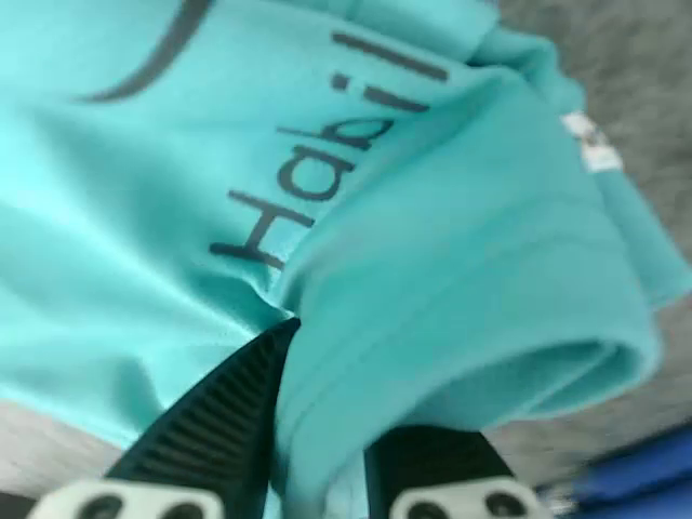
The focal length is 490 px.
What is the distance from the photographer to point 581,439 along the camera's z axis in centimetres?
16.9

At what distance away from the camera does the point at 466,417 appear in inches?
3.82

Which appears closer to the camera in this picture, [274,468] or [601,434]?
[274,468]

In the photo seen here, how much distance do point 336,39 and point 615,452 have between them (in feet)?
0.536

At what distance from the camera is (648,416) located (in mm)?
156

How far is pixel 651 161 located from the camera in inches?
3.95

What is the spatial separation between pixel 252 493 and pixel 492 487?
4.0 centimetres

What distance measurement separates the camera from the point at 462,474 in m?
0.083

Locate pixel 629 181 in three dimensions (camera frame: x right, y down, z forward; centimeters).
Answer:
(5.7, -1.6, 10.2)

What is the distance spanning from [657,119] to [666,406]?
100 mm

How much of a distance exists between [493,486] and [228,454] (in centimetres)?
4.5

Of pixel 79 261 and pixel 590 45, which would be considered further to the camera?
pixel 79 261

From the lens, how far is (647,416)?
0.512 feet

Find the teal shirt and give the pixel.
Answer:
(411, 216)

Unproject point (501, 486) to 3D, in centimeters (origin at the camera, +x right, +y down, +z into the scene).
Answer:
(2.3, 3.6, 7.8)

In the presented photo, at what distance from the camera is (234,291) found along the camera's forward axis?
0.133 meters

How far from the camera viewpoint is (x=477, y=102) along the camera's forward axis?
0.297ft

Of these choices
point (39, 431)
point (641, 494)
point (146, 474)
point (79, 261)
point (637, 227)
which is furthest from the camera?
point (39, 431)
